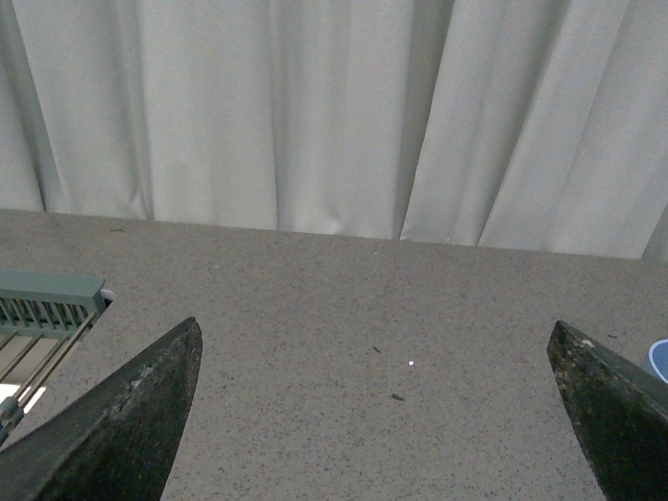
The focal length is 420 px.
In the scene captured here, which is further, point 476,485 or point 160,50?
point 160,50

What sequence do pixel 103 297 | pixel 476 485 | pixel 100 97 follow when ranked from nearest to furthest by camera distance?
pixel 476 485 → pixel 103 297 → pixel 100 97

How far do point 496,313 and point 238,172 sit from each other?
0.411 m

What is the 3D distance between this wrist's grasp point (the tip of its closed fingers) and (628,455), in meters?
0.054

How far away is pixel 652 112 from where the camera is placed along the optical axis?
0.538 meters

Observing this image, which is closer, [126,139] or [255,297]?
[255,297]

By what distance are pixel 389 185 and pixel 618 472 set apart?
0.558 m

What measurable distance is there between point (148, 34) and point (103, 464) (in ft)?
1.925

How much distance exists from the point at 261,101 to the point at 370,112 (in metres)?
0.147

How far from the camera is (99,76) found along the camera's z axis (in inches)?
22.00

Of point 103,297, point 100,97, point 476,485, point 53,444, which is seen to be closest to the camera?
point 53,444

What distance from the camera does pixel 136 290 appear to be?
537 millimetres

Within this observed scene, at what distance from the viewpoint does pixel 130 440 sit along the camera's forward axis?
0.070 meters

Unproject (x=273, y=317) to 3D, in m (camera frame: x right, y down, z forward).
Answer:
(-0.072, 0.074, 0.506)

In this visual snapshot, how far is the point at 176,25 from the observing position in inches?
20.23

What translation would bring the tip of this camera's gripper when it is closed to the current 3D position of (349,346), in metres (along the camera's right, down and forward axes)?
(0.008, 0.083, 0.372)

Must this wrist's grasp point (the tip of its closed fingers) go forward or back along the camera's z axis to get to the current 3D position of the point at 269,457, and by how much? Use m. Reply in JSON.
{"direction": "forward", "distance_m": 0.258}

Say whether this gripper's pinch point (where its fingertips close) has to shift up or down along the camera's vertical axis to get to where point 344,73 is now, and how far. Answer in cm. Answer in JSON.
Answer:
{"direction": "up", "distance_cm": 25.6}

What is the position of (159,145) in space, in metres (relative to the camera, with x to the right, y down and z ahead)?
(-0.253, -0.162, 0.602)

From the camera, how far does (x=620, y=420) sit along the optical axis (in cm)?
7.7

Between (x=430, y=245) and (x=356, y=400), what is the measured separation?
326 mm

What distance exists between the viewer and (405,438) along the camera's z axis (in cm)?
38.1

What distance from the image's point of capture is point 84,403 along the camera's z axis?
0.069 m

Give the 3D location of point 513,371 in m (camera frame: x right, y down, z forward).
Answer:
(0.197, 0.125, 0.454)

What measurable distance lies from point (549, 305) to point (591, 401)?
52.7 centimetres

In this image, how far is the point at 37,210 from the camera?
27.32 inches

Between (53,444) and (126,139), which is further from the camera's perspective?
(126,139)
